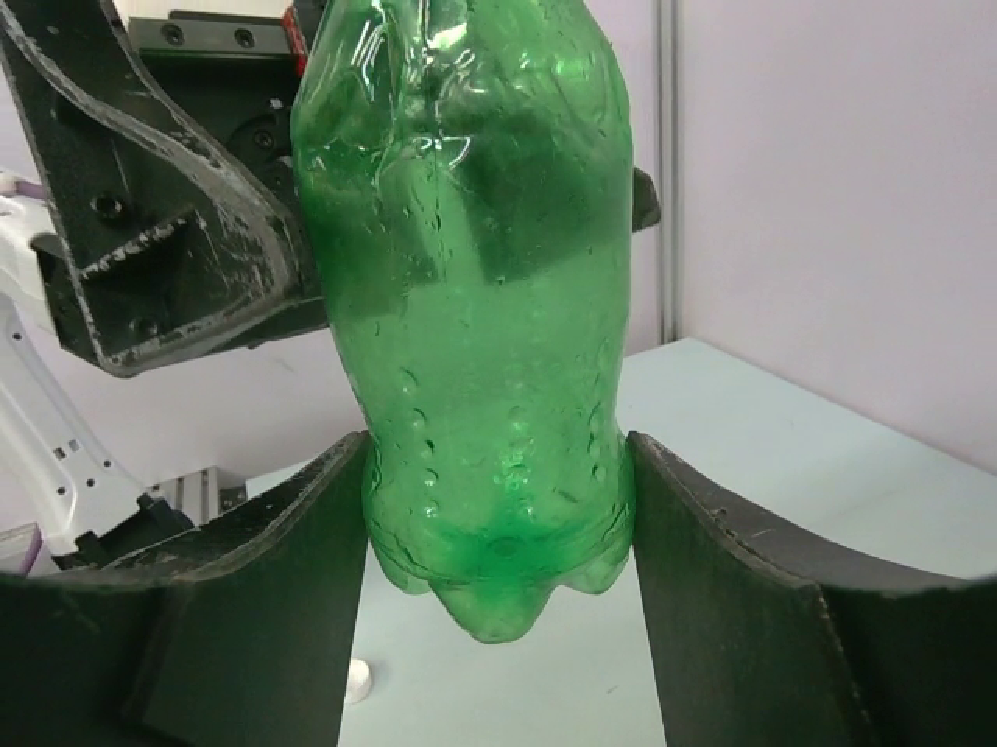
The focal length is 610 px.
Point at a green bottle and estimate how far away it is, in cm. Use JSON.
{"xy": [461, 125], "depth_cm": 9.0}
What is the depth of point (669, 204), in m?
0.926
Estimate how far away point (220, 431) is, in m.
0.793
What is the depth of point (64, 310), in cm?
27.9
